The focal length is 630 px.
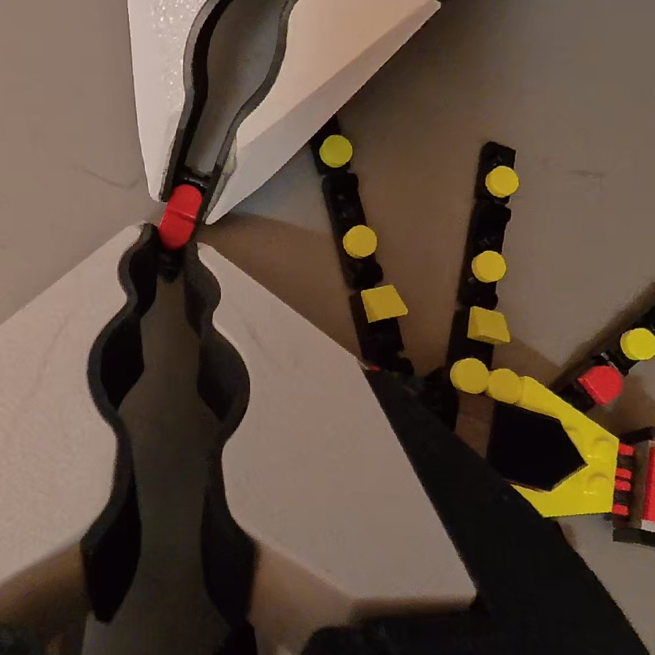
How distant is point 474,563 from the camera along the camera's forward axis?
7.4 cm

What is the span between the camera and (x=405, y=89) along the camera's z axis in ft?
0.603

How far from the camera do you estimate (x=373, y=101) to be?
0.589 feet

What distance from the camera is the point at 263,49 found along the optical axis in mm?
170

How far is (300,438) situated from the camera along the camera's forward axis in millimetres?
85
